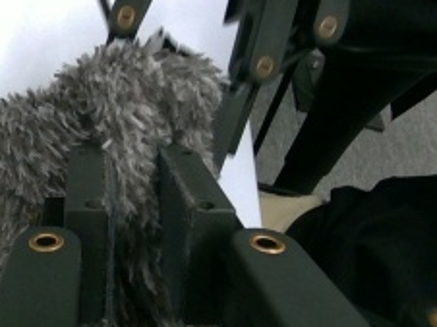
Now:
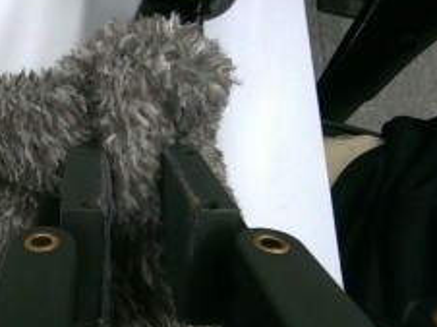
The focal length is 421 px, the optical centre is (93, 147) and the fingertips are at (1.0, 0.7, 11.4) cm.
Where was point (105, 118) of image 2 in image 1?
[101, 125]
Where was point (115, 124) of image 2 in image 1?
[110, 130]
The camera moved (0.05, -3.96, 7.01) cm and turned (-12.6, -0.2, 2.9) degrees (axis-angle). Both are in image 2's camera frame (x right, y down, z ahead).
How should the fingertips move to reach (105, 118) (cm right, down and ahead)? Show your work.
Same point in image 1: (101, 125)
Lens distortion: small
Without the rotation = (101, 125) rotated by (12.6, 0.2, -2.9) degrees = (99, 29)
Disparity in y = 29 − 118 = -89 px
Pixels from centre = 29 − 147 = -118 px
Depth = (focal length × move down − pixels from centre × move ahead) / disparity = (421 × (-3.96) − (-118) × 7.01) / (-89) = (-1667.16 − (-827.18)) / (-89) = -839.98 / (-89) = 9.4 cm
Right of the camera = (x − centre x) × depth / focal length = (105 − 93) × 9.4 / 421 = 0.3 cm
Down from the camera = (y − centre y) × depth / focal length = (118 − 147) × 9.4 / 421 = -0.6 cm
From the fingertips = (right, down, depth) − fingertips = (0.3, -0.6, 9.4) − (1.0, 0.7, 11.4) = (-0.7, -1.3, -2.0) cm
If I closed now, would that point be between the fingertips? no
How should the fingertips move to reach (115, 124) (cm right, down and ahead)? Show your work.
Same point in image 1: (110, 130)
Lens distortion: small
Without the rotation = (110, 130) rotated by (12.6, 0.2, -2.9) degrees = (109, 34)
Disparity in y = 34 − 124 = -90 px
Pixels from centre = 34 − 147 = -113 px
Depth = (focal length × move down − pixels from centre × move ahead) / disparity = (421 × (-3.96) − (-113) × 7.01) / (-90) = (-1667.16 − (-792.13)) / (-90) = -875.03 / (-90) = 9.7 cm
Right of the camera = (x − centre x) × depth / focal length = (115 − 93) × 9.7 / 421 = 0.5 cm
Down from the camera = (y − centre y) × depth / focal length = (124 − 147) × 9.7 / 421 = -0.5 cm
From the fingertips = (right, down, depth) − fingertips = (0.5, -0.5, 9.7) − (1.0, 0.7, 11.4) = (-0.5, -1.2, -1.7) cm
If I closed now, would that point be between the fingertips? maybe
